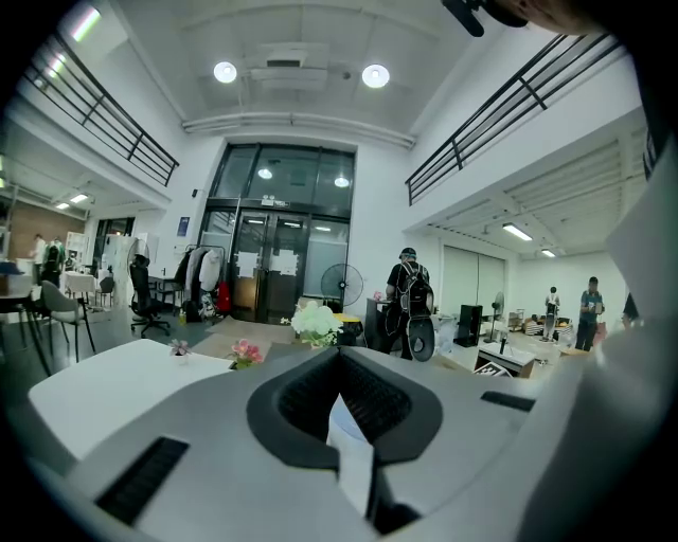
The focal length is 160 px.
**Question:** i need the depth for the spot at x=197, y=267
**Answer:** ~279 cm

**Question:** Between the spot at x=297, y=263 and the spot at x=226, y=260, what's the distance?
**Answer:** ~171 cm

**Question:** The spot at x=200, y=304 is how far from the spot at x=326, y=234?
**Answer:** ~334 cm

